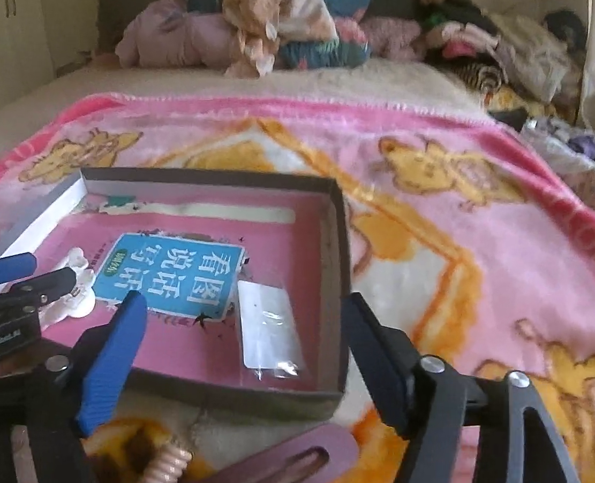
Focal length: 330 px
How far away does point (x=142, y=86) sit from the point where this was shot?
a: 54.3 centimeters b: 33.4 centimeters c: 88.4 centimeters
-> c
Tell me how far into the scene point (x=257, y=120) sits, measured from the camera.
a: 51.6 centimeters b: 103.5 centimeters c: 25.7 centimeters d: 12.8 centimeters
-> a
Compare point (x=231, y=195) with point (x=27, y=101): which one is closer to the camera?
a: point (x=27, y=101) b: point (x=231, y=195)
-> b
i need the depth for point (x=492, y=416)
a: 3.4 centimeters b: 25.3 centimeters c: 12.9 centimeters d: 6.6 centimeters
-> d
